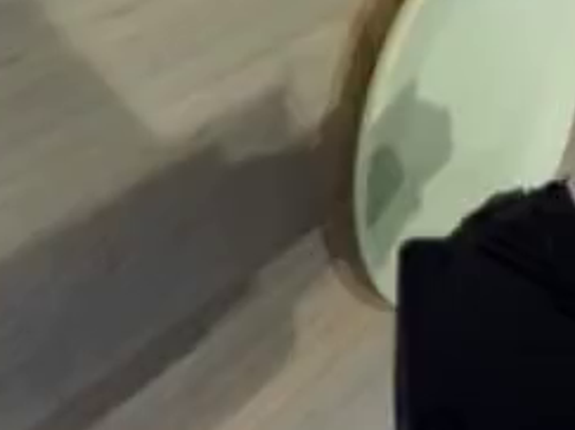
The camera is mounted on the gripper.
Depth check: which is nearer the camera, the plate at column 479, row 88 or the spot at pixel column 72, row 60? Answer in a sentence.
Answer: The plate at column 479, row 88 and the spot at pixel column 72, row 60 differ in depth, and the closer of them is the spot at pixel column 72, row 60.
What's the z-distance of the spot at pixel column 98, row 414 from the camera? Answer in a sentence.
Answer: The distance from the camera to the spot at pixel column 98, row 414 comes out to 0.171 m.
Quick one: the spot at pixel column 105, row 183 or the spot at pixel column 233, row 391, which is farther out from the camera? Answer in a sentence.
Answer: Looking at the spot at pixel column 233, row 391 and the spot at pixel column 105, row 183, the one further back is the spot at pixel column 233, row 391.
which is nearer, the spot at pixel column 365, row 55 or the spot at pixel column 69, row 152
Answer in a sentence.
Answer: Looking at the spot at pixel column 365, row 55 and the spot at pixel column 69, row 152, the camera sits closer to the spot at pixel column 69, row 152.
